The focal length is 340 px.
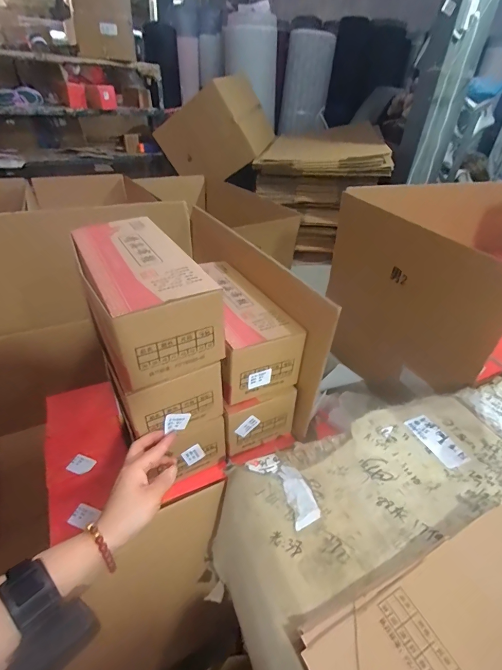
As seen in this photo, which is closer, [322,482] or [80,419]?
[322,482]

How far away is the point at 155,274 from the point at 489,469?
23.54 inches

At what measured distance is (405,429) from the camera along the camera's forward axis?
0.613 meters

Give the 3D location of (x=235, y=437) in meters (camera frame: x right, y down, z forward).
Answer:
(-0.026, 0.172, 0.578)

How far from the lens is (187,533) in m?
0.540

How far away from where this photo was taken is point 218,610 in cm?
58.8

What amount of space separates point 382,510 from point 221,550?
23.9 cm

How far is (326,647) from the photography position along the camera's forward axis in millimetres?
358

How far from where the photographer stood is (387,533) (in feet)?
1.530

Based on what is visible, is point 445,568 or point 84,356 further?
point 84,356

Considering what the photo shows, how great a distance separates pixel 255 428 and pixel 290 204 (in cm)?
247.9

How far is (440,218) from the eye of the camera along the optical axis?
1.276 meters

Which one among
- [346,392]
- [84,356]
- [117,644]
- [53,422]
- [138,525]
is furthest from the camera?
[346,392]

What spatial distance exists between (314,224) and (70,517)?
105.98 inches

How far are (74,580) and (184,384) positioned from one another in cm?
22.9

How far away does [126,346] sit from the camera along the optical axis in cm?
38.7

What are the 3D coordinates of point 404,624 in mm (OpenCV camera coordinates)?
(165, 312, 372)

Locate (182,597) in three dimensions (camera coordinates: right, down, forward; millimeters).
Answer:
(-109, 420, 552)

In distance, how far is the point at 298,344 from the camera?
0.538 m

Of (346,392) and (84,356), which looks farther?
(346,392)

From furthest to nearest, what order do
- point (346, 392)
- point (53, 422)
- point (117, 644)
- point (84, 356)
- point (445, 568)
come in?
point (346, 392) > point (84, 356) > point (53, 422) > point (117, 644) > point (445, 568)

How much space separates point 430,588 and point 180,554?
35.2 centimetres

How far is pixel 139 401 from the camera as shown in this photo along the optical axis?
17.15 inches
